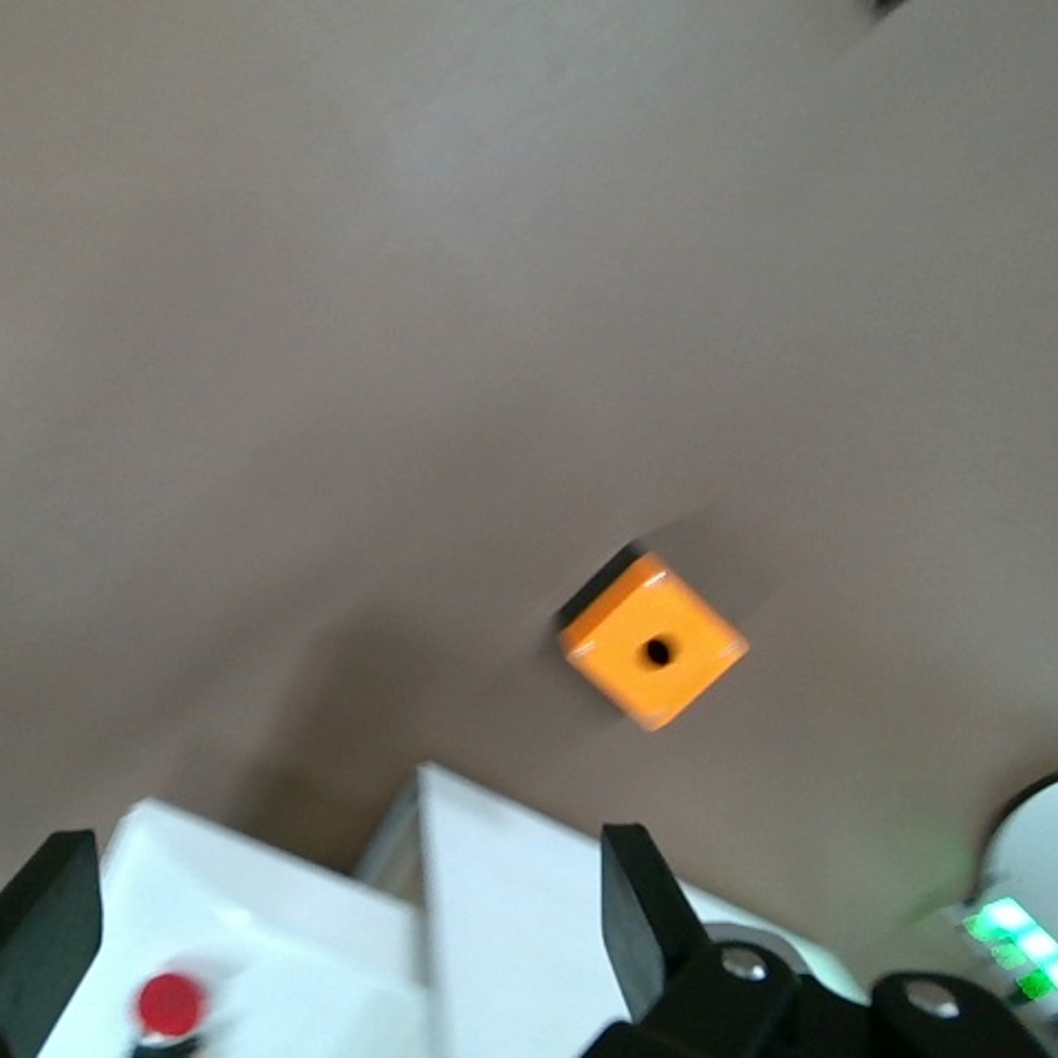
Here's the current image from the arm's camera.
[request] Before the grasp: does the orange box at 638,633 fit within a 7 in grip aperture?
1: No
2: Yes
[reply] 2
